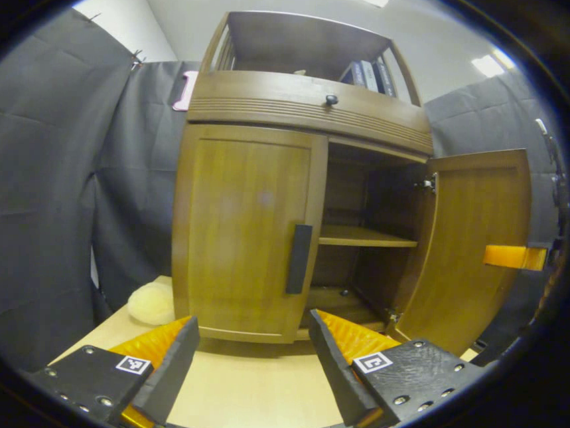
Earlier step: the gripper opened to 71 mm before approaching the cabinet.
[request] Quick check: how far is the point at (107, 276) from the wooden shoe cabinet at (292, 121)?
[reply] 110.3 cm
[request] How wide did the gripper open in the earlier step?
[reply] 71 mm
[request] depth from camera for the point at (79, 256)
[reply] 54.1 cm
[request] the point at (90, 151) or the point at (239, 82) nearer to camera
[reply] the point at (239, 82)
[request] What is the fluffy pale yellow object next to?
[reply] It is next to the lower left side of the cabinet.
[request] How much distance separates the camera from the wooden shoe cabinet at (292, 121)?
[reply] 38.5 cm
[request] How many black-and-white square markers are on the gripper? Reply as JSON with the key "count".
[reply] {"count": 2}
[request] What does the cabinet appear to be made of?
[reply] The cabinet appears to be made of brown wood.
